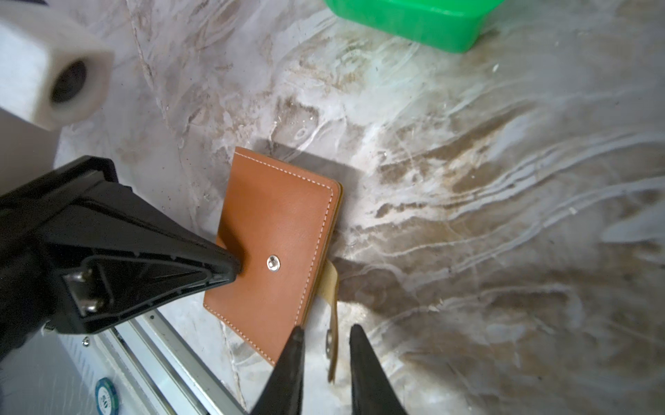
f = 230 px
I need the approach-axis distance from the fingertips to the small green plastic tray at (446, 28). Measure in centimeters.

4.4cm

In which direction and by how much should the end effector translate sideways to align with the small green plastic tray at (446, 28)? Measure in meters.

0.044m right

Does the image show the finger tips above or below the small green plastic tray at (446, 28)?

below

